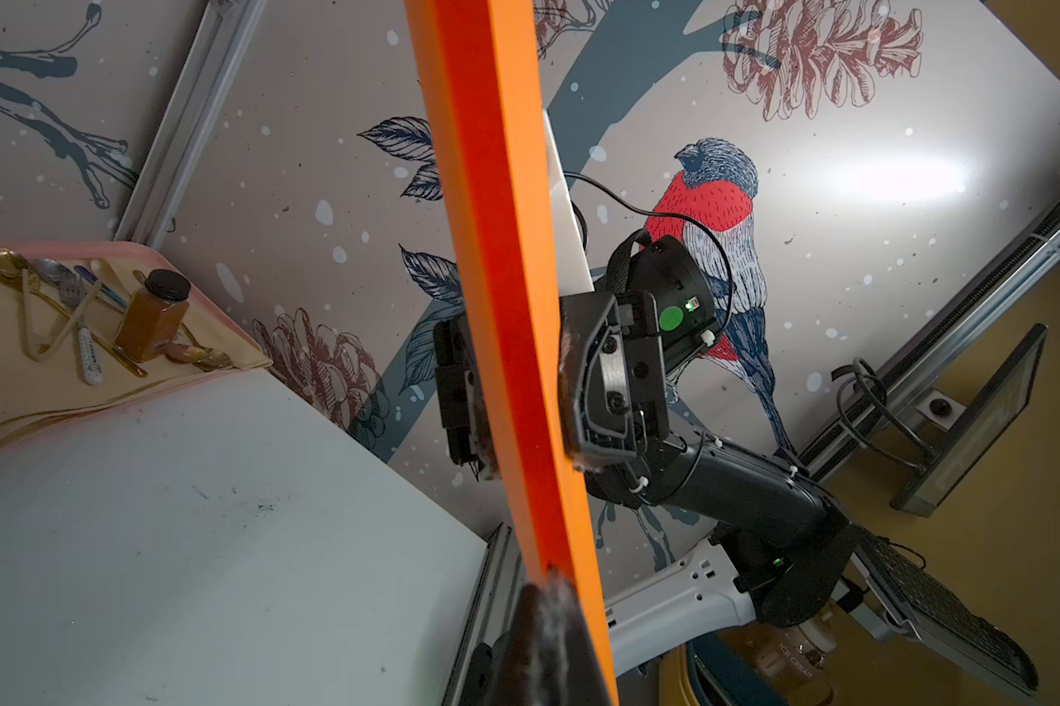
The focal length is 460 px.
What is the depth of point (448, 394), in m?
0.207
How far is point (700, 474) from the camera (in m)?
0.320
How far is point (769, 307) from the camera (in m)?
0.667
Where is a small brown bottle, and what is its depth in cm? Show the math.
Pixel: (158, 306)
Edge pixels: (133, 361), (174, 271)
Size in the image = sqrt((174 - 133)^2 + (361 - 271)^2) = 99 px
Physical size ≈ 11.7 cm
Depth = focal length * physical size / size in the image = 460 * 11.7 / 99 = 54.4 cm
